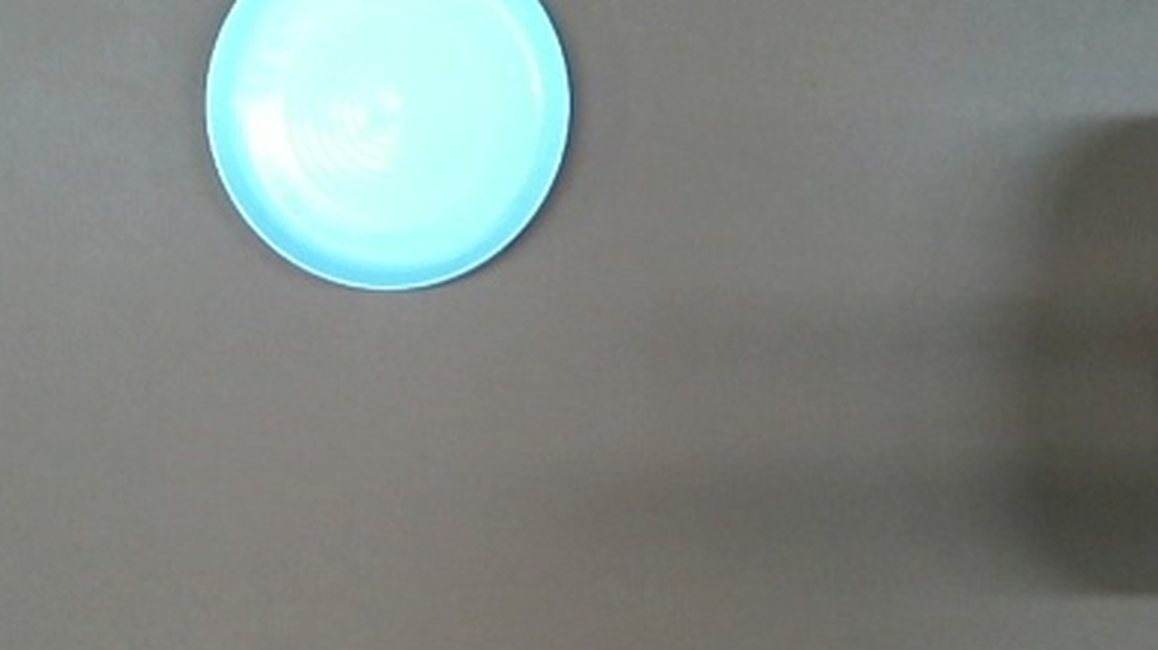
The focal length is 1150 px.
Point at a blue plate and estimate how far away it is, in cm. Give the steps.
Location: (385, 90)
Opposite edges: (208, 104), (568, 104)
Span in pixels = 568 - 208 = 360 px
Physical span ~ 18.4 cm
Depth = focal length * physical span / span in pixels = 1150 * 18.4 / 360 = 58.8 cm
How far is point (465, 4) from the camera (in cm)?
58.4
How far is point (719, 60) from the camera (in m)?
0.59
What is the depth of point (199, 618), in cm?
64.0
